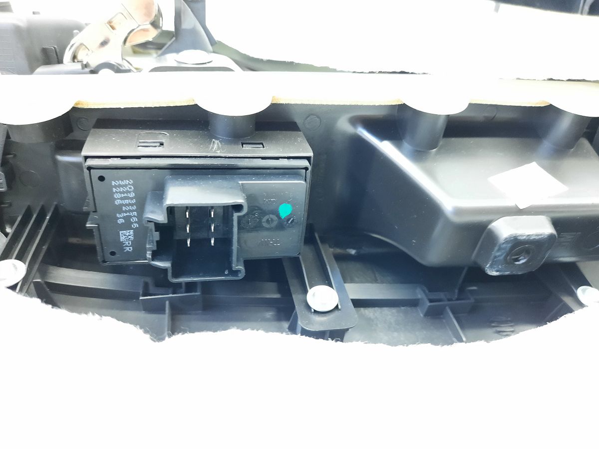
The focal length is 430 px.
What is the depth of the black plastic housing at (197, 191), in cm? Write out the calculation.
Endpoints: (89, 198), (309, 198)
Actual size ≈ 7.4 cm
Size in pixels = 309 − 89 = 220 px
Distance from the camera = focal length × actual size ÷ size in pixels = 430 × 7.4 ÷ 220 = 14.5 cm
